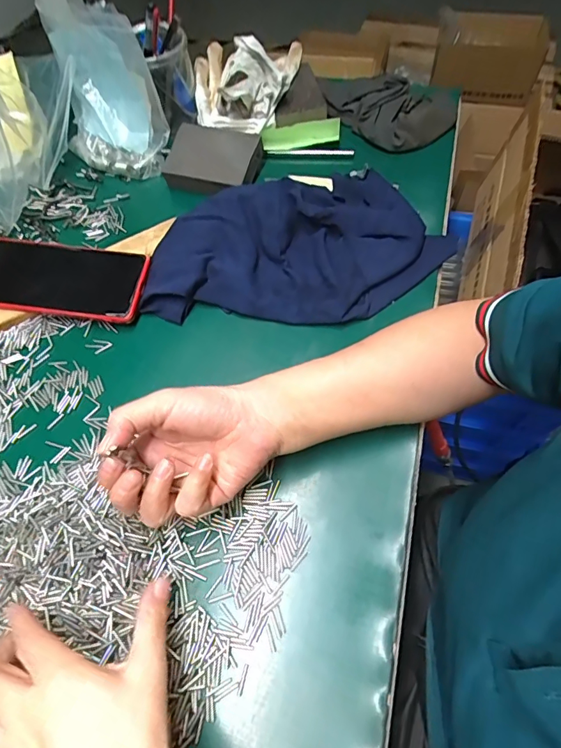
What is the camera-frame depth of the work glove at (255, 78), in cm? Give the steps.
Edges: (194, 67), (299, 67)
Physical size across the view ≈ 12.9 cm
Apparent size = 299 - 194 = 105 px
Focal length ≈ 440 px
Depth = focal length * physical size / apparent size = 440 * 12.9 / 105 = 54.1 cm
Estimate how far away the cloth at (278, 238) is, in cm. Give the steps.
Edges: (150, 263), (455, 240)
Physical size across the view ≈ 30.8 cm
Apparent size = sqrt((455 - 150)^2 + (263 - 240)^2) = 306 px
Depth = focal length * physical size / apparent size = 440 * 30.8 / 306 = 44.3 cm
